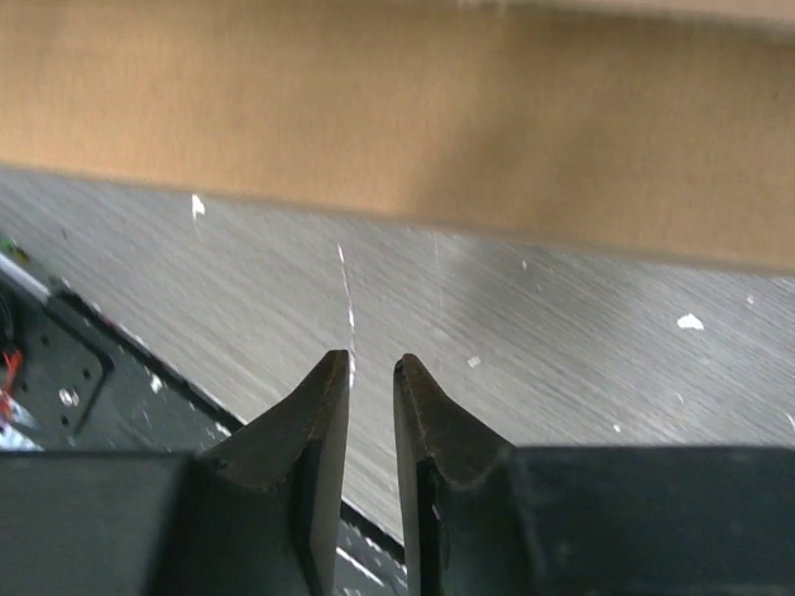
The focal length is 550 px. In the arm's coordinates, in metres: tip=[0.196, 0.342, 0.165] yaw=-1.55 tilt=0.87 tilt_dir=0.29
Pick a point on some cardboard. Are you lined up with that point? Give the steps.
Cardboard: at (647, 138)
Spot straight below the gripper: (458, 321)
Offset right in the picture ~ 0.065 m
Offset up in the picture ~ 0.051 m
Picture right, in the arm's axes = (cos(yaw), sin(yaw)) = (cos(-1.55), sin(-1.55)) = (0.021, -1.000)
Picture up, in the arm's axes = (-sin(yaw), cos(yaw)) = (1.000, 0.021)
Move = offset right * picture right + offset up * picture up = 0.065 * (0.021, -1.000) + 0.051 * (1.000, 0.021) = (0.052, -0.064) m
Target = tip + move = (0.196, 0.342) + (0.052, -0.064) = (0.248, 0.278) m
Length of the move = sqrt(0.052**2 + (-0.064)**2) = 0.082 m
Lined up (within 0.02 m)? 0.082 >= 0.02, so no
